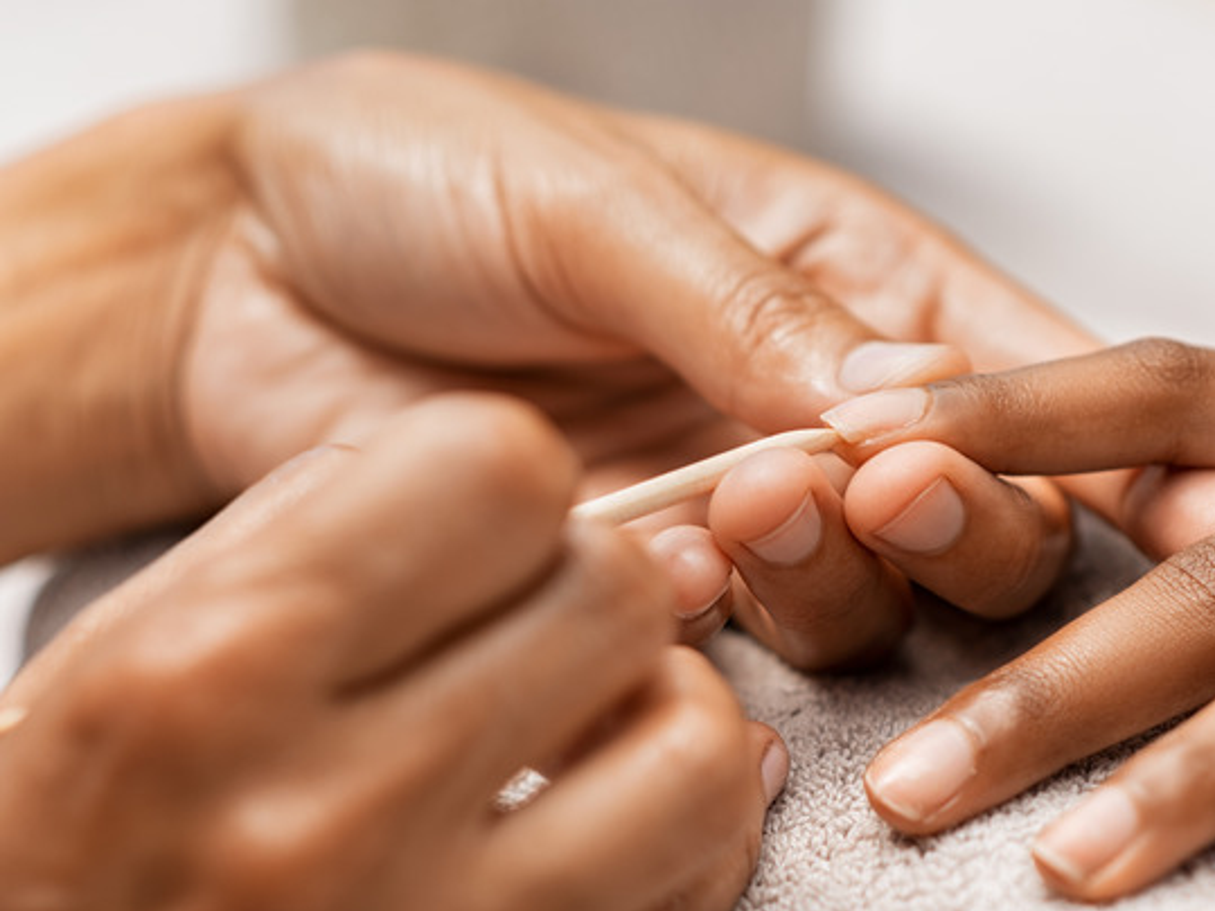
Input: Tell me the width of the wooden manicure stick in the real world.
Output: 4 mm
